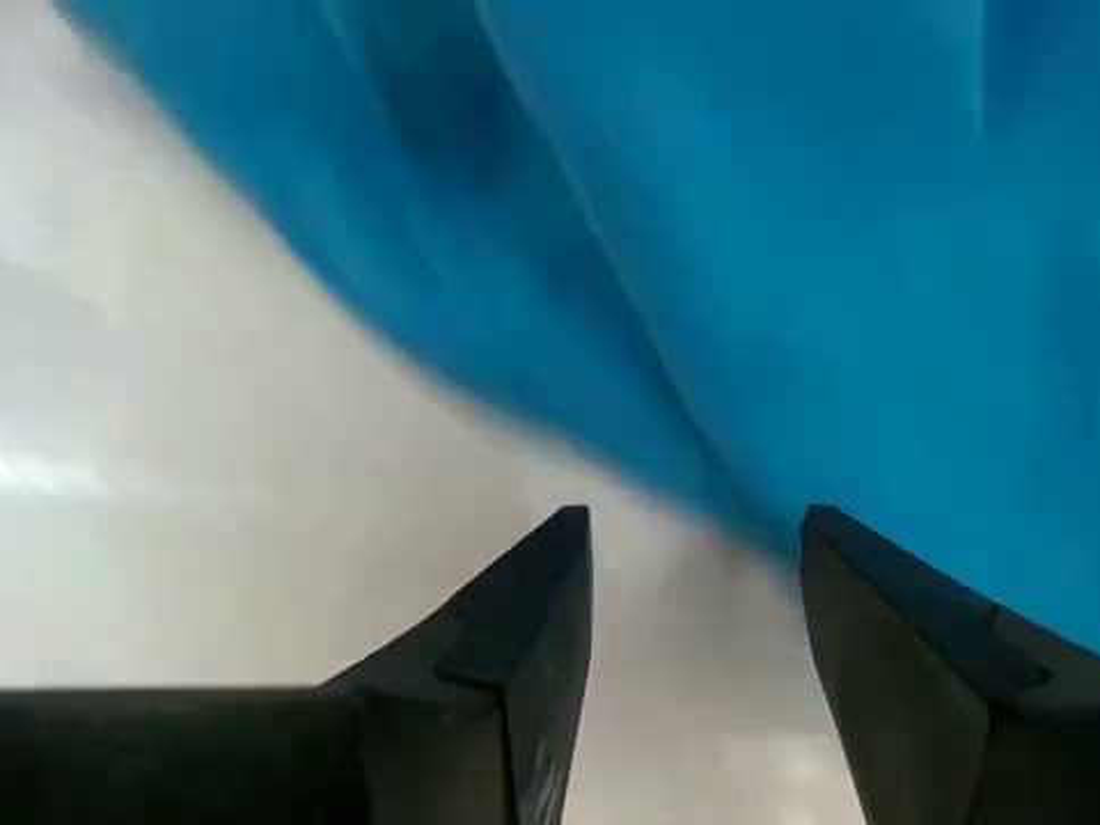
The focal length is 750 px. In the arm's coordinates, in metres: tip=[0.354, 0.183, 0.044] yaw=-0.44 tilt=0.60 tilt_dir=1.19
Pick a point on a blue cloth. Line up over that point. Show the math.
Blue cloth: at (892, 260)
Spot straight below the gripper: (684, 556)
Error right in the image ≈ 0.041 m
Error up in the image ≈ 0.057 m
Image right, in the arm's axes = (cos(yaw), sin(yaw)) = (cos(-0.44), sin(-0.44)) = (0.905, -0.426)
Image up, in the arm's axes = (-sin(yaw), cos(yaw)) = (0.426, 0.905)
Move = error right · image right + error up · image up = 0.041 · (0.905, -0.426) + 0.057 · (0.426, 0.905) = (0.061, 0.034) m
Target = tip + move = (0.354, 0.183) + (0.061, 0.034) = (0.415, 0.217) m
Distance to move = √(0.061² + 0.034²) = 0.070 m
Already lined up (within 0.02 m)? 0.070 ≥ 0.02, so no
